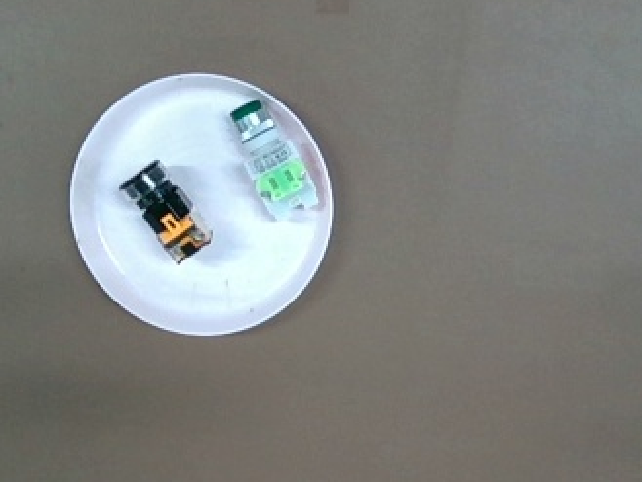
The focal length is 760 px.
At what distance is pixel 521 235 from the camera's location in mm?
564

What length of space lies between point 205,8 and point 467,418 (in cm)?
35.9

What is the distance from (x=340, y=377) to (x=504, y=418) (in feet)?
0.436

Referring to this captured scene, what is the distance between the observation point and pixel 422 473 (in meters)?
0.583

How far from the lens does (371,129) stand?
0.553m

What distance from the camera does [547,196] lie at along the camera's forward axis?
56.1cm

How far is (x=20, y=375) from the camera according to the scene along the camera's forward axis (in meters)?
0.567

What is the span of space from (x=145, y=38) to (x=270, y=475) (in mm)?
337

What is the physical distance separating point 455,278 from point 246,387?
0.179m

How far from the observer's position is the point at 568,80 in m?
0.551

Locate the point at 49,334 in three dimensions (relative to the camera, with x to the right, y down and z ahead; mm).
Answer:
(-203, 70, 565)

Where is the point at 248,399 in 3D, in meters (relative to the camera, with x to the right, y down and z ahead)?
(-0.055, 0.121, 0.574)

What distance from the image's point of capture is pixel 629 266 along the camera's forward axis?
1.863ft

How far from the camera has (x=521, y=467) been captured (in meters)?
0.584

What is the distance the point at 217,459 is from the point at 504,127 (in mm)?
331

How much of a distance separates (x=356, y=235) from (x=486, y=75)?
0.487 feet

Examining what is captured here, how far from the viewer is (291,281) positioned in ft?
1.827

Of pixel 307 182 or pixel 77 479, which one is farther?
pixel 77 479

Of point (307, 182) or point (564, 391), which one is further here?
point (564, 391)

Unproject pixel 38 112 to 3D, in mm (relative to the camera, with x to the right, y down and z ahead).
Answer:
(-201, -91, 547)

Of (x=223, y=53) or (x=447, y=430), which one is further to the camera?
(x=447, y=430)
